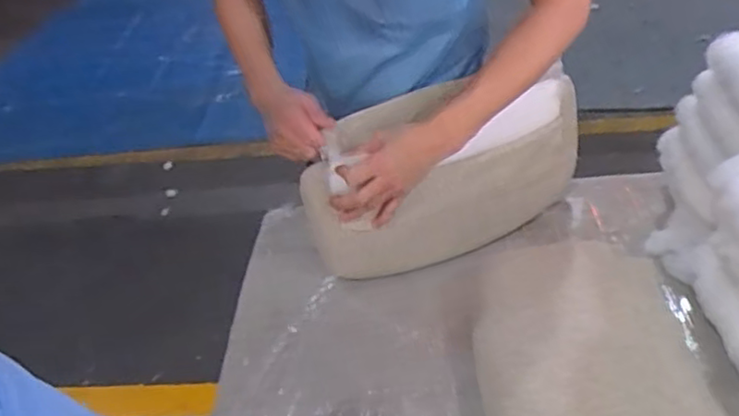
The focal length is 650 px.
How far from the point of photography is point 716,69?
0.892 m

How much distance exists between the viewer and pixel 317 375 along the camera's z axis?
872 millimetres

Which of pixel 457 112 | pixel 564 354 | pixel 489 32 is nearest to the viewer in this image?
pixel 564 354

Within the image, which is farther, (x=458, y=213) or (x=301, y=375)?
(x=458, y=213)

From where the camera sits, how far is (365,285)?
0.989 m

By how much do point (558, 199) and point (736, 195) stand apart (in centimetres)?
38.9

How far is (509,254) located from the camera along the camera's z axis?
93.3cm

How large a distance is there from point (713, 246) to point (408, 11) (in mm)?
500

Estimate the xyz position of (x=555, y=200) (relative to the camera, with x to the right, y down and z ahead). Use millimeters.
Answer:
(311, -13, 1082)

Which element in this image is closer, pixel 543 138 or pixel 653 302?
pixel 653 302

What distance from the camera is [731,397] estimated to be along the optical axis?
770 millimetres

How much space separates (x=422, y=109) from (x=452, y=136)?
0.133 metres

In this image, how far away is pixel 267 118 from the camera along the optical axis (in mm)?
934

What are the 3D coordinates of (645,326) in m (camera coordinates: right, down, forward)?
(0.333, 0.143, 0.781)

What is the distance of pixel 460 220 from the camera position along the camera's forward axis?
3.185ft

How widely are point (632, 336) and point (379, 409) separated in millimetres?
322

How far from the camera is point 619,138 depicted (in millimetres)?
2658

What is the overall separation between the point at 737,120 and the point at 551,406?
0.428 meters

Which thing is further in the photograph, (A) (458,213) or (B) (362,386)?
(A) (458,213)

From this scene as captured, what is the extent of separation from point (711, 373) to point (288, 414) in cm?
52.8

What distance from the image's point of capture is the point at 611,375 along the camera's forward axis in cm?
73.2

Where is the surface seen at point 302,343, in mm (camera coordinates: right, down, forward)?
(-95, 192, 918)

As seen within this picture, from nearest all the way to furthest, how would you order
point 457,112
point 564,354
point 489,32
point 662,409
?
1. point 662,409
2. point 564,354
3. point 457,112
4. point 489,32
